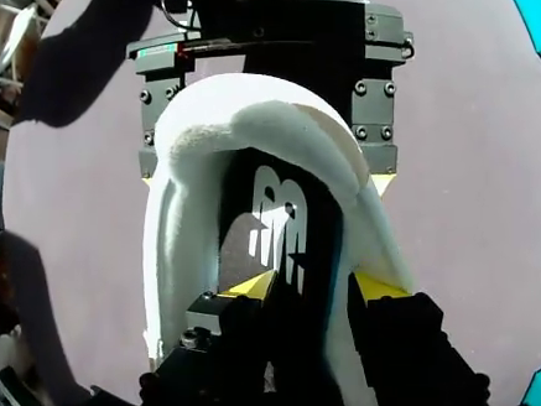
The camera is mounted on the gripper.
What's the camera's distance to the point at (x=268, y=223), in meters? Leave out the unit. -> 0.121
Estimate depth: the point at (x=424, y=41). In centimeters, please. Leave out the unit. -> 15.8
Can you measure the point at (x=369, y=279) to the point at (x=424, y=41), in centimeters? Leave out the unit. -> 19.6
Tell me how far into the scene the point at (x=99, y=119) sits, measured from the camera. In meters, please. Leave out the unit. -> 0.175
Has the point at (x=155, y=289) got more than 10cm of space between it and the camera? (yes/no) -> no
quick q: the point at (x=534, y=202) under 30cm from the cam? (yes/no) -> yes
